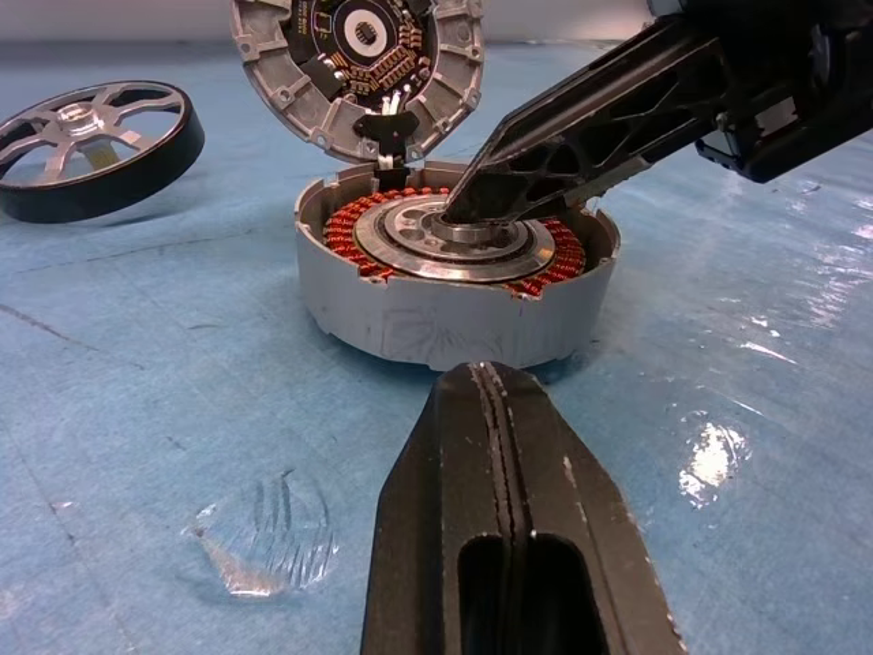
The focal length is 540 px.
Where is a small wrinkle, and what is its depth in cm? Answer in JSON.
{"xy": [258, 532], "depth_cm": 10.4}
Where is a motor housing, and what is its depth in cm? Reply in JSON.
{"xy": [409, 306], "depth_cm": 13.0}
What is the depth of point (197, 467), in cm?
11.6
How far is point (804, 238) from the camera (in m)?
0.272
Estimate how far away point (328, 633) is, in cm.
9.1
